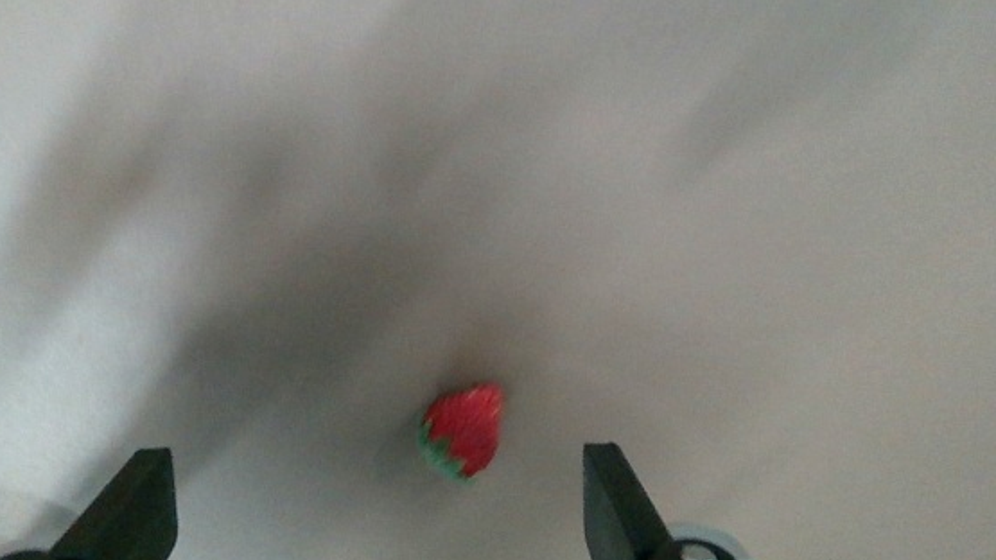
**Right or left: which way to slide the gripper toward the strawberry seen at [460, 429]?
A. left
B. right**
B. right

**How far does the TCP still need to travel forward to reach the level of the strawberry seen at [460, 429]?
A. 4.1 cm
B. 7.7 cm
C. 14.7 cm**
B. 7.7 cm

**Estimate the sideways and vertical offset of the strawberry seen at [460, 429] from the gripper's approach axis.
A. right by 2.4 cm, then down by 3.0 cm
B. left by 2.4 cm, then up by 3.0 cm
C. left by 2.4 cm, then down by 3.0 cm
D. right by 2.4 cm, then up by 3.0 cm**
A. right by 2.4 cm, then down by 3.0 cm

